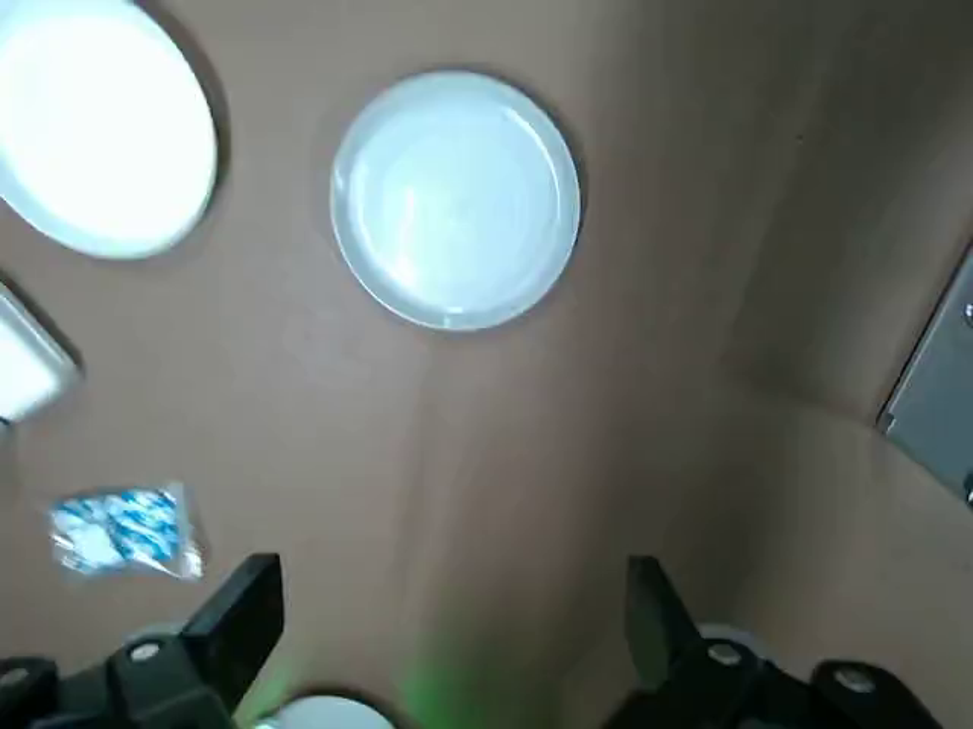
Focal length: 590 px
**Across, is the gray plate bigger than 10 inches? Answer yes or no.**
No

**Camera distance of the gray plate in inches?**
17.7 inches

